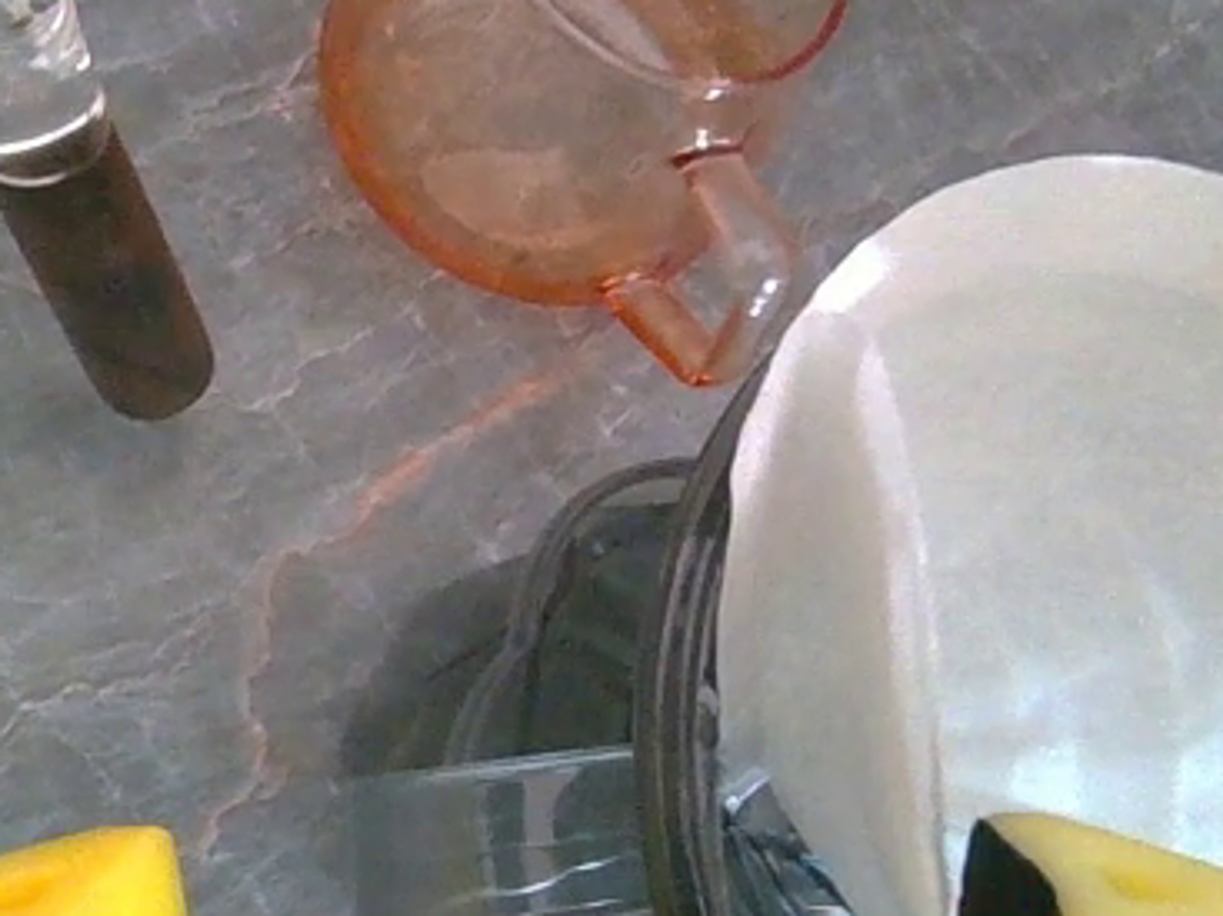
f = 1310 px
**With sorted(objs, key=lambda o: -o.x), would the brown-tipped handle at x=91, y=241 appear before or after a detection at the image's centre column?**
after

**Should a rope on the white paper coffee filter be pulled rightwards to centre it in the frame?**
no

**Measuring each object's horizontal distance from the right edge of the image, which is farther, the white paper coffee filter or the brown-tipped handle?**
the brown-tipped handle

